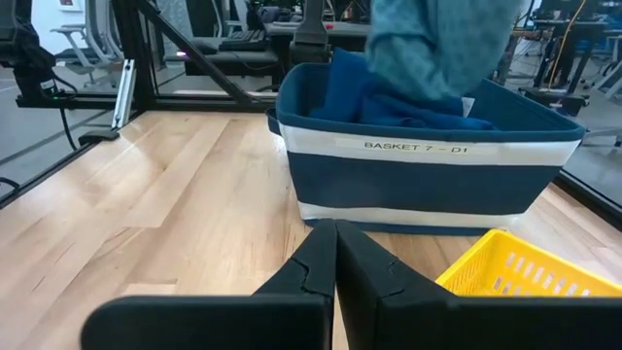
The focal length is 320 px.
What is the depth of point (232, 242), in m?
0.328
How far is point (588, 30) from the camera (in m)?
3.343
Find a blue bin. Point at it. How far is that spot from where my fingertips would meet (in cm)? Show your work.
Where the fingertips would meet: pixel (338, 230), depth: about 10.9 cm
Blue bin: pixel (404, 180), depth: about 29.5 cm
Forward = object depth - fingertip depth = 29.5 - 10.9 = 18.6 cm
Right of the fingertips: about 8.0 cm
Down from the fingertips: about -1.5 cm
Distance = sqrt(forward^2 + right^2 + down^2) = sqrt(18.6^2 + 8.0^2 + (-1.5)^2) = 20.3 cm
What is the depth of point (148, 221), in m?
0.355
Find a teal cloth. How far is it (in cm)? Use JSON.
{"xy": [420, 48], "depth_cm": 33.0}
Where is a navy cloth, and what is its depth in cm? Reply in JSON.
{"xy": [370, 108], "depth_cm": 35.9}
